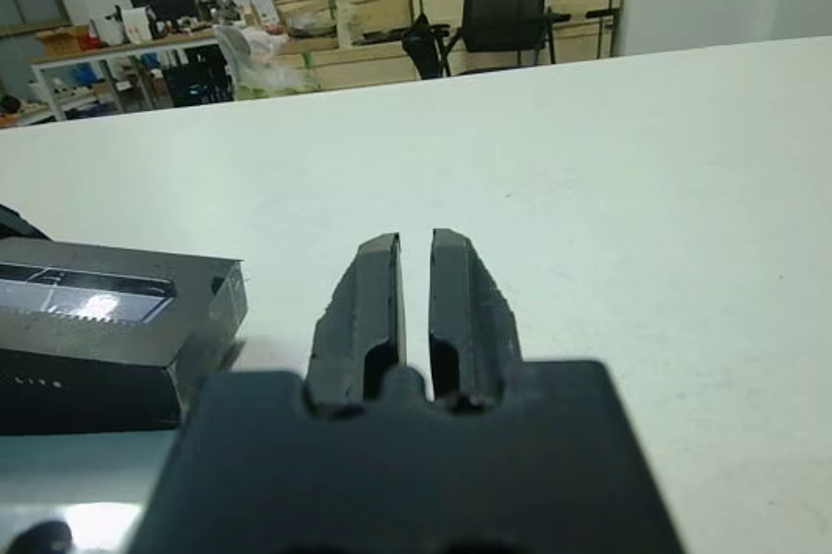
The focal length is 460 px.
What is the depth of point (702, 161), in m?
0.29
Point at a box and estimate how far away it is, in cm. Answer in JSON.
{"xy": [33, 337], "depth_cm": 14.2}
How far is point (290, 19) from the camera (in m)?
2.86
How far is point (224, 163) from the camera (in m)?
0.41
